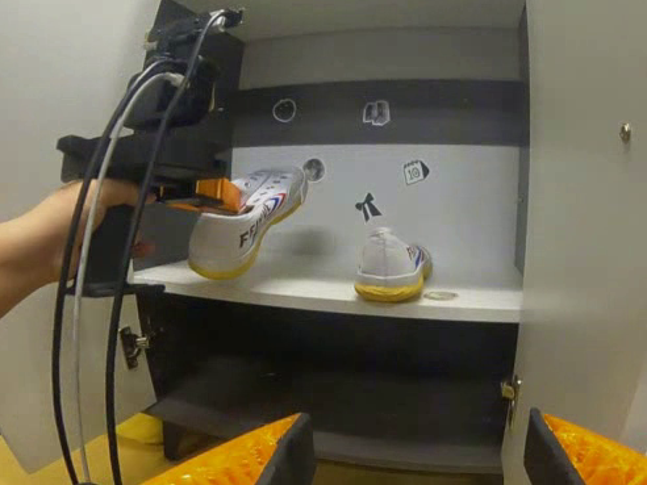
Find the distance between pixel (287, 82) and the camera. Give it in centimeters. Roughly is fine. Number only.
67
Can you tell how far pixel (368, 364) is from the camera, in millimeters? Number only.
630
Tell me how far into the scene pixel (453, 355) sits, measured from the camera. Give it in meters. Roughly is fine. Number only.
0.60
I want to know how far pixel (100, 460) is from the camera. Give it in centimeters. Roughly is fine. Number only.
50
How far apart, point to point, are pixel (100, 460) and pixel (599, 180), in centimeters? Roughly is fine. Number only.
73
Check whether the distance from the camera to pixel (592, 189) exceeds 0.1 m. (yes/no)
yes
